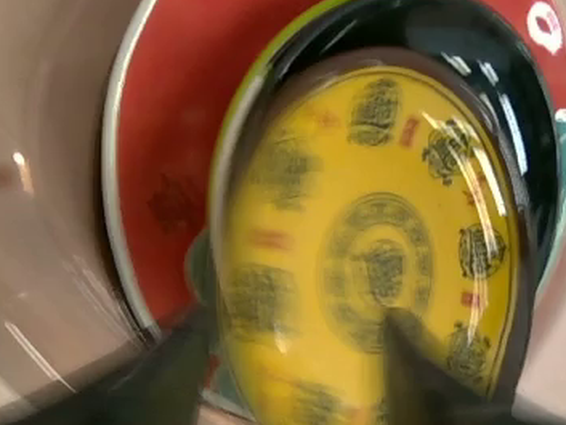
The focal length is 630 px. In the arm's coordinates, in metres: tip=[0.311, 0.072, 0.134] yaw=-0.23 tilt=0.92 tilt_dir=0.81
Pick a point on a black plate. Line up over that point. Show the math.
Black plate: pixel (518, 98)
Spot straight below the gripper: (218, 290)
Gap right in the image ≈ 0.115 m
Gap up in the image ≈ 0.061 m
Image right, in the arm's axes = (cos(yaw), sin(yaw)) = (cos(-0.23), sin(-0.23)) = (0.974, -0.228)
Image up, in the arm's axes = (-sin(yaw), cos(yaw)) = (0.228, 0.974)
Move = gap right × image right + gap up × image up = 0.115 × (0.974, -0.228) + 0.061 × (0.228, 0.974) = (0.126, 0.033) m
Goal = tip + move = (0.311, 0.072) + (0.126, 0.033) = (0.437, 0.105) m
Distance to move = √(0.126² + 0.033²) = 0.130 m
Lined up to begin with (within 0.02 m)? 0.130 ≥ 0.02, so no
